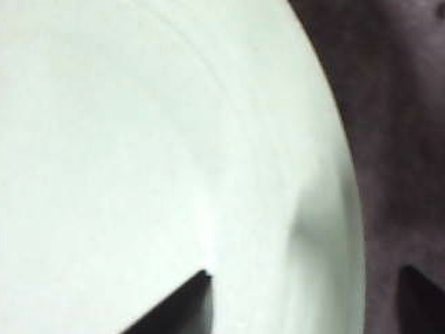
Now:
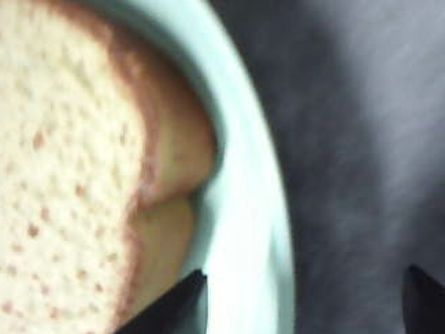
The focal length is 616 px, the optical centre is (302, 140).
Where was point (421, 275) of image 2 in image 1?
on the gripper
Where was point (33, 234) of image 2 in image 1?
out of view
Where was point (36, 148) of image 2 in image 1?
out of view
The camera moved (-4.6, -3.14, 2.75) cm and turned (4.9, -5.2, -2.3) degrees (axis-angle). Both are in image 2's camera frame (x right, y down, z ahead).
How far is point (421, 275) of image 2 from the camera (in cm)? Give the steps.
In image 1: it moves with the camera, so can't triangulate
Estimated depth ≈ 11.6 cm
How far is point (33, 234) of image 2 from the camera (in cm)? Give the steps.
In image 1: out of view, so can't triangulate
Estimated depth ≈ 15.1 cm
